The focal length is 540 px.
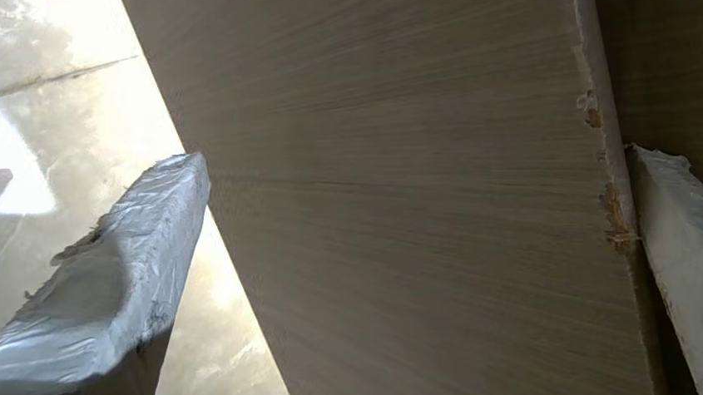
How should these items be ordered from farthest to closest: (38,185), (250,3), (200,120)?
(38,185)
(200,120)
(250,3)

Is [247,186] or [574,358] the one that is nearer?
[574,358]

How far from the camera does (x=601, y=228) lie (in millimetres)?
109

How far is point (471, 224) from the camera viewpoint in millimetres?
137

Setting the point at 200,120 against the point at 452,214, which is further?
the point at 200,120

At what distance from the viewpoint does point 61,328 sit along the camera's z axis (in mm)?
74

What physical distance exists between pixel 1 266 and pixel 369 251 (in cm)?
35.4

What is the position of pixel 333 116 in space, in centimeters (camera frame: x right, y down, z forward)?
(-0.5, -2.4, 15.9)

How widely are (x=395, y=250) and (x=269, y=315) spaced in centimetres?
11.8

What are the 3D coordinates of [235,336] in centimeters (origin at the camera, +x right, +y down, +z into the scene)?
(-10.9, 13.1, 50.6)

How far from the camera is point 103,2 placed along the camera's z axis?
0.435 meters

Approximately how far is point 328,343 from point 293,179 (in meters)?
0.079

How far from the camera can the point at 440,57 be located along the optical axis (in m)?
0.120

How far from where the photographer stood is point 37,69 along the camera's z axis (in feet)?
1.358

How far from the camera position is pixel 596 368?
0.127 meters

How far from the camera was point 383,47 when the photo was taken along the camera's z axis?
13.1cm

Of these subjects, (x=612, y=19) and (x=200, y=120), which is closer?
(x=612, y=19)

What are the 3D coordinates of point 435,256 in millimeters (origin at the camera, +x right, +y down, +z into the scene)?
(25, 17, 153)

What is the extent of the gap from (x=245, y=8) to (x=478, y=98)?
0.283ft

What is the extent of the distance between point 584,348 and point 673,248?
0.043 meters

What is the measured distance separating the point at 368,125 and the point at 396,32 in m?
0.030

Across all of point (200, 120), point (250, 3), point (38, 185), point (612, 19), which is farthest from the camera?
point (38, 185)

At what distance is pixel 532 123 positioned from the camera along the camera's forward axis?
11.1 cm
